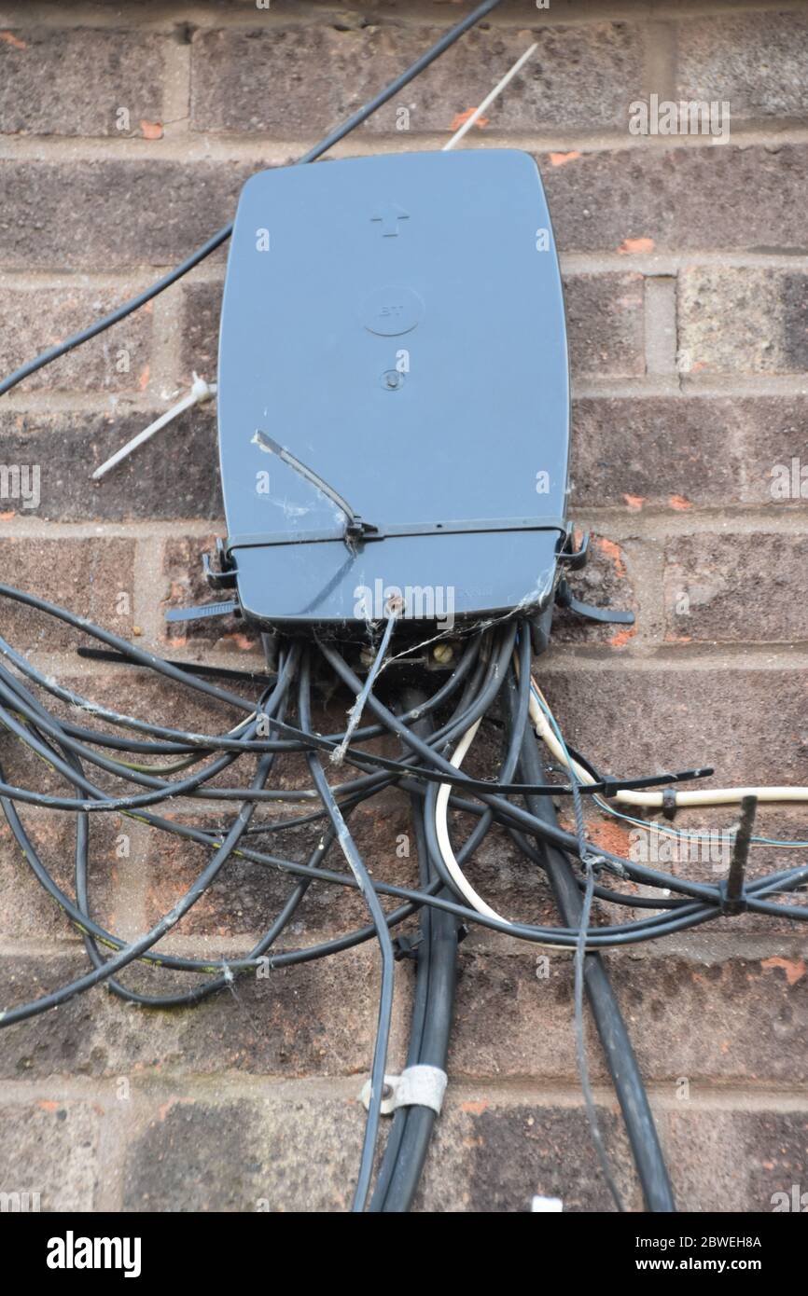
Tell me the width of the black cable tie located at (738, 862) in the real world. Just about 0.6 cm.
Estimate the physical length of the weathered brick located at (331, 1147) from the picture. I'd say 21.6 cm.
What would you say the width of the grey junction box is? 15.6 cm or so.
